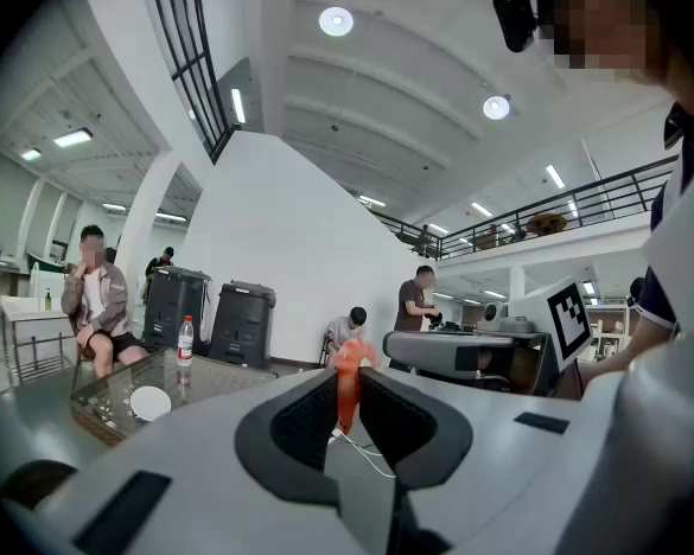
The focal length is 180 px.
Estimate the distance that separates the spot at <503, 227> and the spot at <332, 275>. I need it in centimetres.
~508.4 cm.
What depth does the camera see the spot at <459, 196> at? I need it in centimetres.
~449.5 cm.
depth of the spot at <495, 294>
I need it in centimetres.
~556.4 cm.
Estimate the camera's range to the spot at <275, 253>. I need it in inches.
~96.7 in.
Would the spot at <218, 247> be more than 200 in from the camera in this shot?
No.
